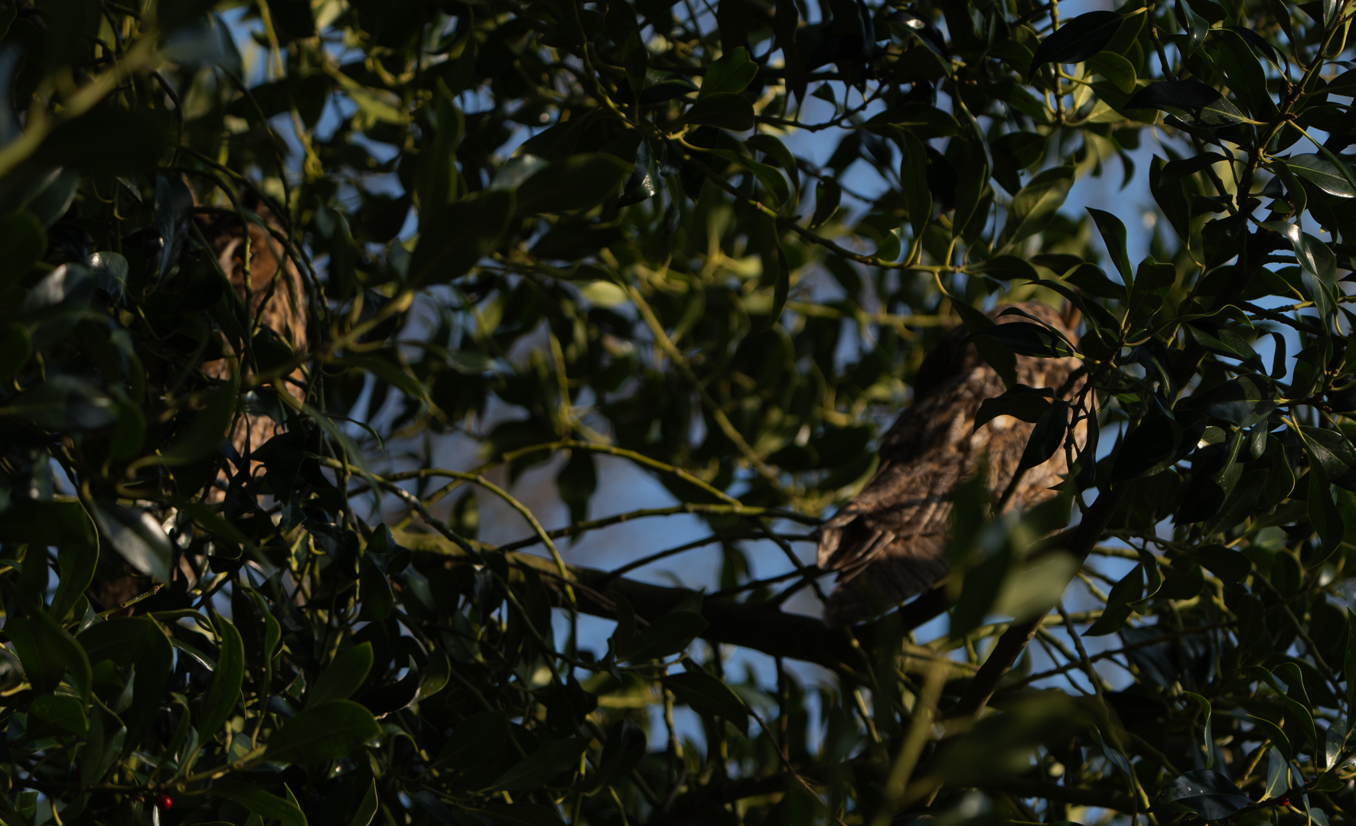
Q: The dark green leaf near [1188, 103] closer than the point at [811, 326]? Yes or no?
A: yes
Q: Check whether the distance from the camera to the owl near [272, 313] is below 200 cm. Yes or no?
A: yes
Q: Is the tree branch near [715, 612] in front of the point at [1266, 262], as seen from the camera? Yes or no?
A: no
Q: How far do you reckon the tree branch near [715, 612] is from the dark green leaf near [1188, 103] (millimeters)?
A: 552
